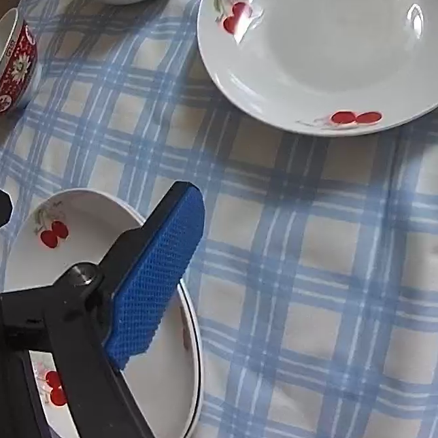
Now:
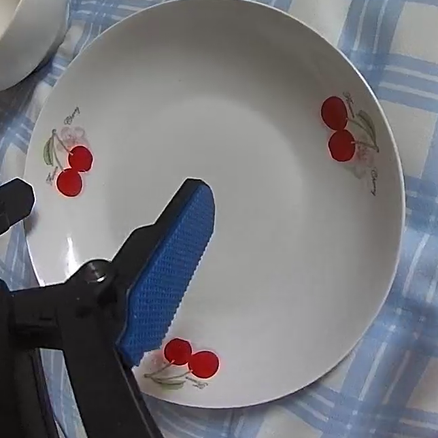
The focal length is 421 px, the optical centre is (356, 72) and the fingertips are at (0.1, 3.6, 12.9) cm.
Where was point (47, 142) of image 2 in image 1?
out of view
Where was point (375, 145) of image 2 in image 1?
out of view
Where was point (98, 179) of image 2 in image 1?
[256, 25]
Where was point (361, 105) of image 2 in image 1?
out of view
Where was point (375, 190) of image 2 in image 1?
out of view
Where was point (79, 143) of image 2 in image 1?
[241, 0]
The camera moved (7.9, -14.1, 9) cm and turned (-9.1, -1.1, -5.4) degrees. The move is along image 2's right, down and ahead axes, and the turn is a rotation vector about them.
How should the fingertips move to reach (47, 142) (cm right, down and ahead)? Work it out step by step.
Match in image 1: out of view, so can't triangulate
Estimated depth ≈ 17.4 cm
Right of the camera ≈ -16.1 cm
Down from the camera ≈ 3.7 cm
Offset = (right, down, depth) - fingertips = (-16.1, 3.7, 17.4) - (0.1, 3.6, 12.9) = (-16.2, 0.1, 4.5) cm
Would closing now pinch that exact spot? no
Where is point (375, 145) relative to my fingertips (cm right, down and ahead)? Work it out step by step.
Match in image 1: out of view, so can't triangulate
Estimated depth ≈ 16.8 cm
Right of the camera = (x - centre x) × depth / focal length = (375 - 356) × 16.8 / 421 = 0.8 cm
Down from the camera = (y - centre y) × depth / focal length = (145 - 72) × 16.8 / 421 = 2.9 cm
Offset = (right, down, depth) - fingertips = (0.8, 2.9, 16.8) - (0.1, 3.6, 12.9) = (0.7, -0.7, 3.9) cm
Would closing now pinch that exact spot? no
